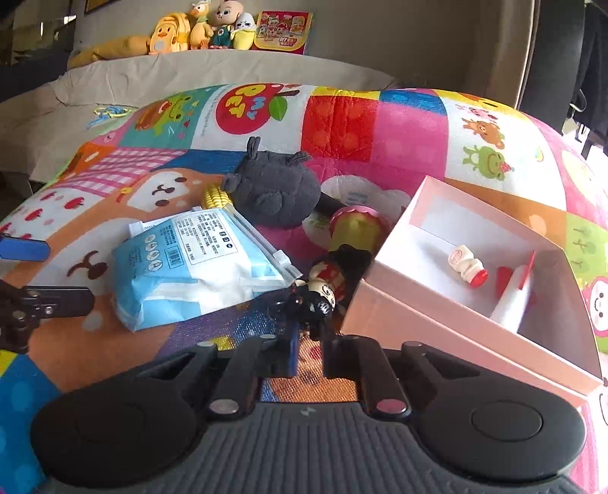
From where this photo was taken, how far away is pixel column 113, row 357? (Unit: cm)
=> Pixel column 113, row 357 has a depth from the camera of 14.4cm.
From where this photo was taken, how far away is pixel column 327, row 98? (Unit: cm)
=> Pixel column 327, row 98 has a depth from the camera of 36.5cm.
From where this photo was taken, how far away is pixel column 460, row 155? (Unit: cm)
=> Pixel column 460, row 155 has a depth from the camera of 32.0cm.
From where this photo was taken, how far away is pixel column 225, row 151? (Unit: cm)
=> Pixel column 225, row 151 has a depth from the camera of 42.0cm.
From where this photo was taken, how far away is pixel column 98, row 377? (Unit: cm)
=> Pixel column 98, row 377 has a depth from the camera of 13.0cm.
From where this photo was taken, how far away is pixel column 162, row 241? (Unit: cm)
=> Pixel column 162, row 241 has a depth from the camera of 16.7cm.
